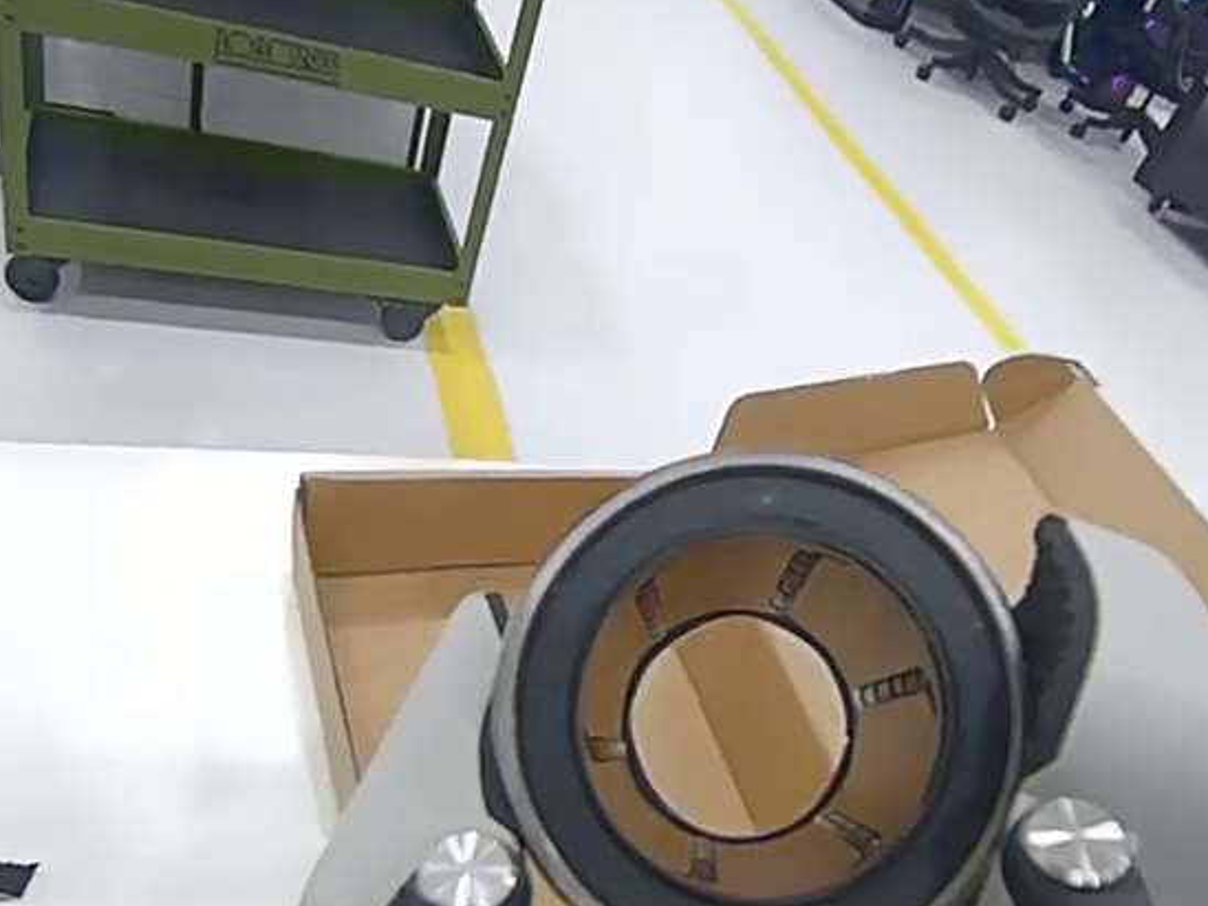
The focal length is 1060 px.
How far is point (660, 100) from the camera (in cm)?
265.4
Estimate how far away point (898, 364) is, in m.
2.15
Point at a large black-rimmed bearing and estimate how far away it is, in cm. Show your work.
Location: (832, 554)
Endpoints: (488, 721), (1021, 721)
Size in the image = 1021 - 488 = 533 px
Physical size ≈ 5.0 cm
Depth = focal length × physical size / size in the image = 1060 × 5.0 / 533 = 9.9 cm
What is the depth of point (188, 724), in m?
0.48
